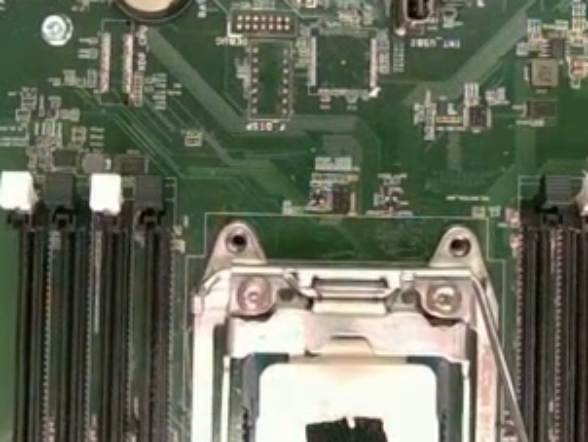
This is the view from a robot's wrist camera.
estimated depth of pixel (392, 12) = 19.2cm
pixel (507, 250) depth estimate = 19.6cm
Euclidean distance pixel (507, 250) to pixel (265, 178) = 6.4cm
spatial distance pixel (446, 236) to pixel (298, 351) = 4.6cm
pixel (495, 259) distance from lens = 19.6cm
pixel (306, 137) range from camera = 19.4cm
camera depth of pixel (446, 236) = 19.4cm
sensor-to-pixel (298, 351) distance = 19.0cm
